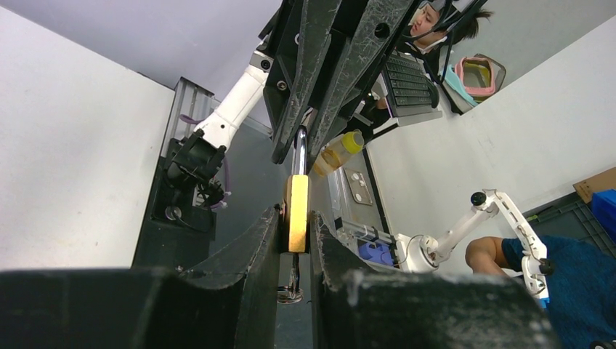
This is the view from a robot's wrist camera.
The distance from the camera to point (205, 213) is 64.0 centimeters.
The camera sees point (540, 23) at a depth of 219.4 centimeters.
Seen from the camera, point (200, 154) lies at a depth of 53.4 centimeters.
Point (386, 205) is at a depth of 276.2 centimeters.
